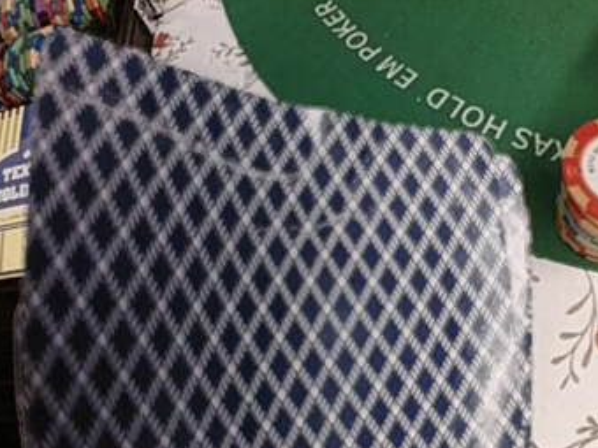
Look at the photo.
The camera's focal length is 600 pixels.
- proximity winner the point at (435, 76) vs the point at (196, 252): The point at (196, 252)
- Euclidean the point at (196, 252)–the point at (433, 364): 3 cm
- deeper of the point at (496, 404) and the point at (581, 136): The point at (581, 136)
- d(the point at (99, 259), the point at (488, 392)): 5 cm
